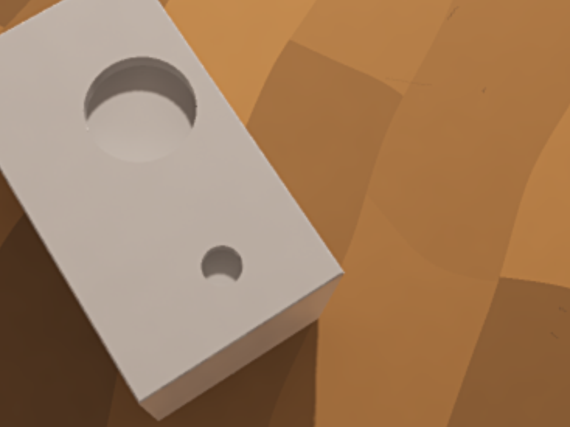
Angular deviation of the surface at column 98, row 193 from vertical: 90 degrees
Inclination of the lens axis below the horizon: 74 degrees
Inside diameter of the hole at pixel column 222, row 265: 1 centimetre
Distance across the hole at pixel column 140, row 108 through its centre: 3 centimetres
